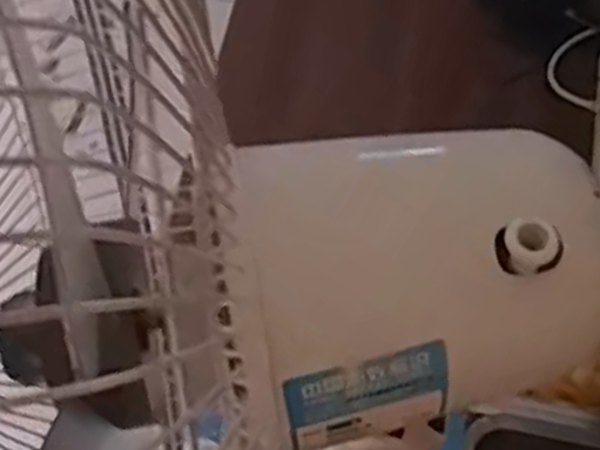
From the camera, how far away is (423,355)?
0.994ft

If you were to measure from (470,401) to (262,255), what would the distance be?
97 millimetres

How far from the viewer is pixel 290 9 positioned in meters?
1.246

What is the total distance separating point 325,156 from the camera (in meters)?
0.344

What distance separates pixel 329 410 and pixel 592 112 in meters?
0.903

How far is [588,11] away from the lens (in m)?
1.192

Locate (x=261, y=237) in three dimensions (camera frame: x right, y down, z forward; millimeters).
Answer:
(-14, 5, 341)

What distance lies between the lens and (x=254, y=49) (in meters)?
1.225

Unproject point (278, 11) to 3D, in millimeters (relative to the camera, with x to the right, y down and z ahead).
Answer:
(-28, -285, 1243)

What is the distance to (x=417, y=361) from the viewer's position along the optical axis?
30.4cm

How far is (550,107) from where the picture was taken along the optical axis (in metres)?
1.137

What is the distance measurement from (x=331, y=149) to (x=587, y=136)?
2.753 ft

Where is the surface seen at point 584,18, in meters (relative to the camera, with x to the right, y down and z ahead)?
(0.365, -0.266, 1.189)

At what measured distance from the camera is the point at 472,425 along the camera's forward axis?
723mm

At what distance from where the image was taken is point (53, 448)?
0.956ft

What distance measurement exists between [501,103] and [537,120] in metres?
0.053
